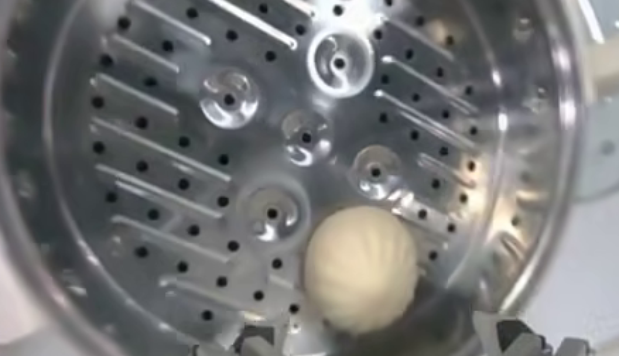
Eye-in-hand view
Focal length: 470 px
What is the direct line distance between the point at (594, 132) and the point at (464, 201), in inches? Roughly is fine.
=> Somewhere around 11 inches.
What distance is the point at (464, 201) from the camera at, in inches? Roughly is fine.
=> It's roughly 13 inches from the lens.
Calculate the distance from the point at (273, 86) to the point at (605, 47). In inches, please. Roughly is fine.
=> Roughly 15 inches in a straight line.
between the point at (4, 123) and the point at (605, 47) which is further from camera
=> the point at (605, 47)
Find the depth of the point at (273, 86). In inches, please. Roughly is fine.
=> Depth: 12 inches.
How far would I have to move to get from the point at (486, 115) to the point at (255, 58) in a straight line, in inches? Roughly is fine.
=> The distance is about 6 inches.
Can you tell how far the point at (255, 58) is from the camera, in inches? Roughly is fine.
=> 12 inches.
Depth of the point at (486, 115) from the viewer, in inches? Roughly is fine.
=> Maybe 13 inches.
